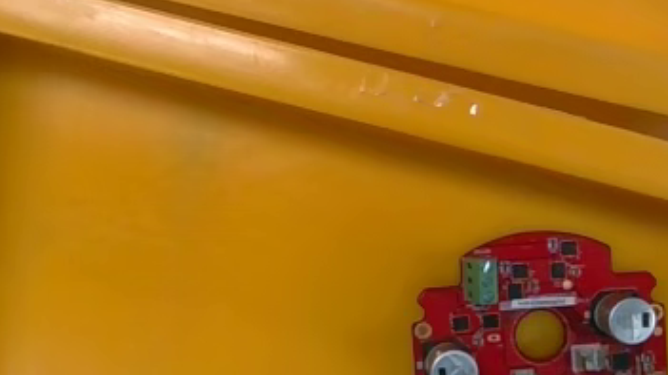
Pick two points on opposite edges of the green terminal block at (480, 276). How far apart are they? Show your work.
Real size ≈ 1.6 cm
Opposite edges: (480, 257), (480, 305)
Size in the image = 305 - 257 = 48 px
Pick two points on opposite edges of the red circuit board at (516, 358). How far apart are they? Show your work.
Real size ≈ 9.0 cm
Opposite edges: (413, 367), (664, 347)
Size in the image = √((664 - 413)² + (367 - 347)²) = 252 px
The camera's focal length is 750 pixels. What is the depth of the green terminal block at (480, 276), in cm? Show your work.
Depth = focal length · real size / size in the image = 750 · 1.6 / 48 = 25.0 cm
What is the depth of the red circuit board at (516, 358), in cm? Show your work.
Depth = focal length · real size / size in the image = 750 · 9.0 / 252 = 26.8 cm
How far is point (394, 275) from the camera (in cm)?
27.1
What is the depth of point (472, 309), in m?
0.27
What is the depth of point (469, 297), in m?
0.26
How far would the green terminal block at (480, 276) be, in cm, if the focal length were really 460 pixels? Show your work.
Depth = focal length · real size / size in the image = 460 · 1.6 / 48 = 15.3 cm
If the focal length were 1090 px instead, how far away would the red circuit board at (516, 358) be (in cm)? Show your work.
Depth = focal length · real size / size in the image = 1090 · 9.0 / 252 = 38.9 cm
